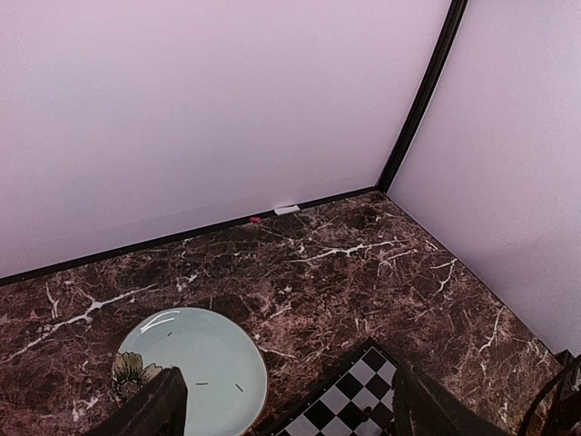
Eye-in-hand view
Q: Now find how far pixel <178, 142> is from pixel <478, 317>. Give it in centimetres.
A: 67.6 cm
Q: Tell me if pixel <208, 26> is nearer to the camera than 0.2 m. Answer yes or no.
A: no
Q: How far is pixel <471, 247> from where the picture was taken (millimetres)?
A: 723 mm
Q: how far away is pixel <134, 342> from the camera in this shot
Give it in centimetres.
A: 35.5 cm
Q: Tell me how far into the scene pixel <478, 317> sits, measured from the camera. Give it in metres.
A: 0.554 m
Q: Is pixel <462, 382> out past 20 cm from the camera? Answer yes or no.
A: yes
